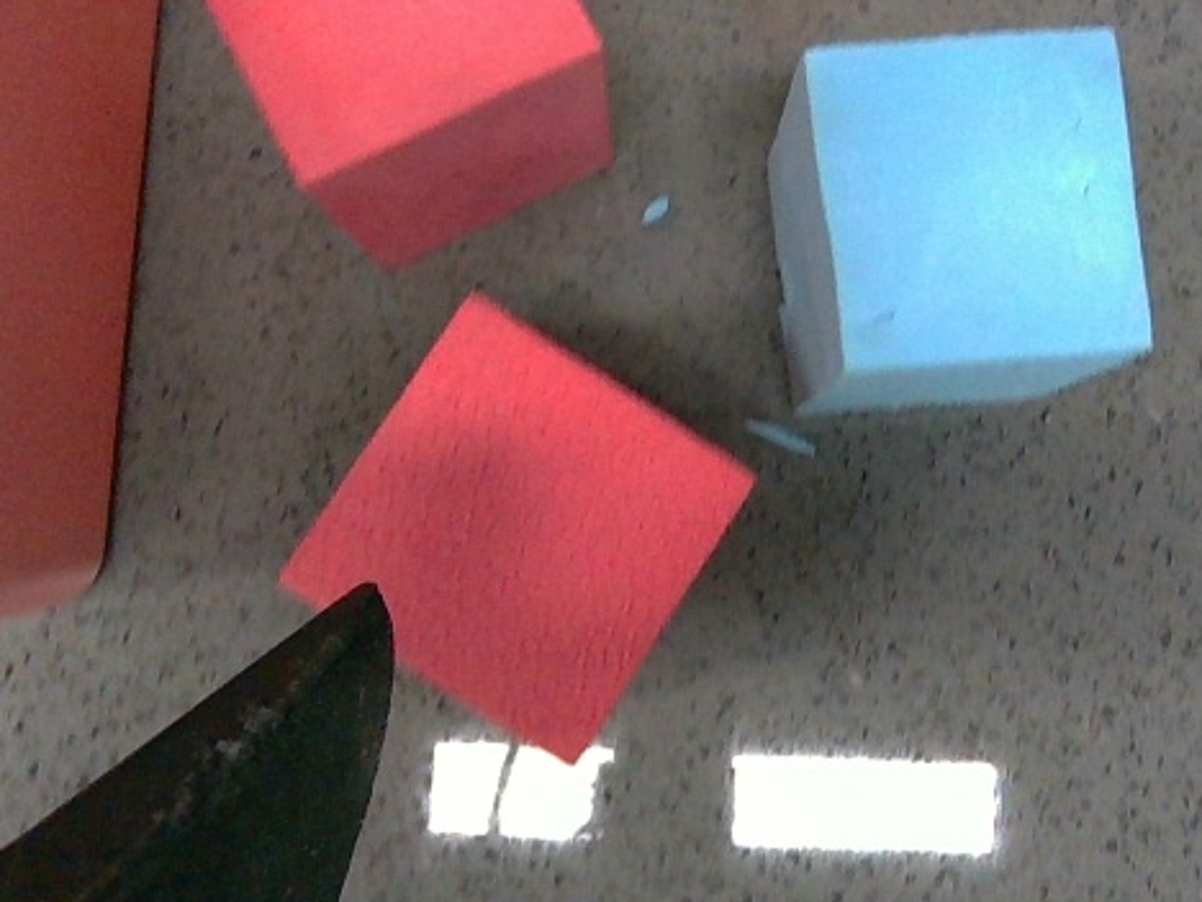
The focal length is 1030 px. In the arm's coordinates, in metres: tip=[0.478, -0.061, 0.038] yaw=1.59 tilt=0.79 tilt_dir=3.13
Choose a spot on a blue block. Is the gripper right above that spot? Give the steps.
Blue block: pixel (951, 170)
Where the gripper would land: (733, 677)
Error right in the image ≈ 0.033 m
Error up in the image ≈ 0.085 m
Image right, in the arm's axes = (cos(yaw), sin(yaw)) = (cos(1.59), sin(1.59)) = (-0.019, 1.000)
Image up, in the arm's axes = (-sin(yaw), cos(yaw)) = (-1.000, -0.019)
Move = error right × image right + error up × image up = 0.033 × (-0.019, 1.000) + 0.085 × (-1.000, -0.019) = (-0.086, 0.031) m
Target = tip + move = (0.478, -0.061) + (-0.086, 0.031) = (0.392, -0.030) m
Length of the move = √((-0.086)² + 0.031²) = 0.091 m
Lined up (within 0.02 m)? 0.091 ≥ 0.02, so no
